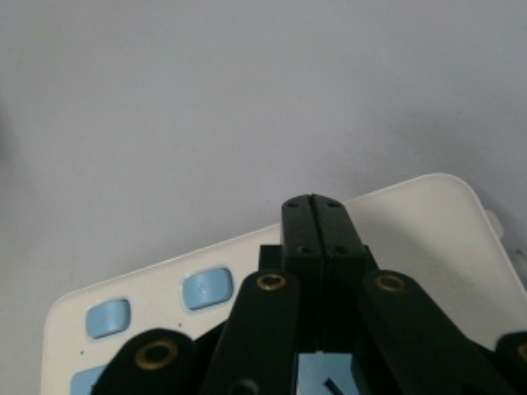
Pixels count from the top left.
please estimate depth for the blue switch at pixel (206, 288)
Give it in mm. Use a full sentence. The distance between the lens and the blue switch at pixel (206, 288) is 123 millimeters.
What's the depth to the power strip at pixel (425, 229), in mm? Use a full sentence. The power strip at pixel (425, 229) appears at a camera distance of 105 millimeters.
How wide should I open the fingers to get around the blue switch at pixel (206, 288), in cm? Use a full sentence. The blue switch at pixel (206, 288) is approximately 1.1 centimeters in width.
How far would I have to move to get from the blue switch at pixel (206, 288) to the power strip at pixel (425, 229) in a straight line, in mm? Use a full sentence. In the real scene, the blue switch at pixel (206, 288) and the power strip at pixel (425, 229) are separated by 73 millimeters, point to point.
